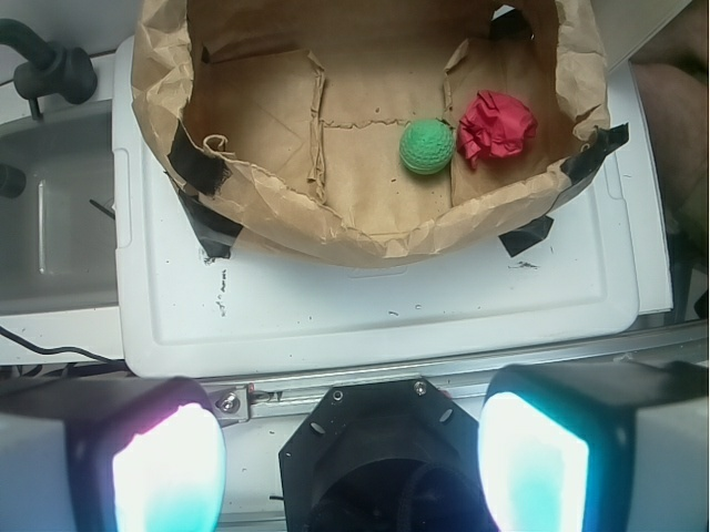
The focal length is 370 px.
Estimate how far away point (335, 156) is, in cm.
28.9
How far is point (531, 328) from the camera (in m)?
0.272
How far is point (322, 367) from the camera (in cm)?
27.8
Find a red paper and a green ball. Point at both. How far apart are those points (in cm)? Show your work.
Red paper: pixel (496, 124), depth ≈ 24.8 cm
Green ball: pixel (427, 139), depth ≈ 25.5 cm
Gap across the image ≈ 4.8 cm
Depth gap = 25.5 − 24.8 = 0.7 cm
Total distance = √(gap across the image² + depth gap²) = √(4.8² + 0.7²) = 4.9 cm
